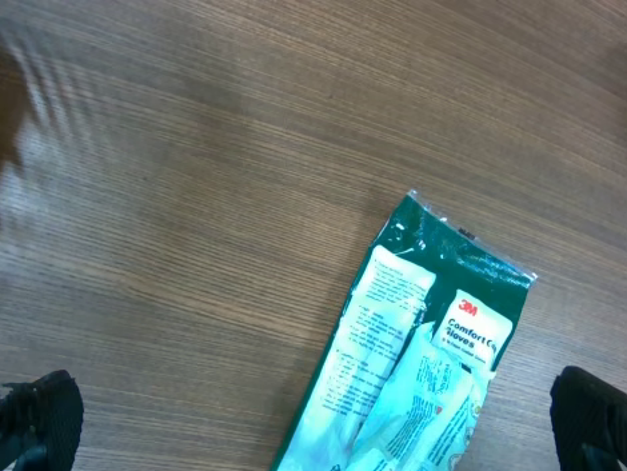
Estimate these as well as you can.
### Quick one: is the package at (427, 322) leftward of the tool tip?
no

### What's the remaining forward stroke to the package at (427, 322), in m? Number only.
0.183

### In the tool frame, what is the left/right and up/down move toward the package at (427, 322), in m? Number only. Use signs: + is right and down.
[0.072, 0.116]

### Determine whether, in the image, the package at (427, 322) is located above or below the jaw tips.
above

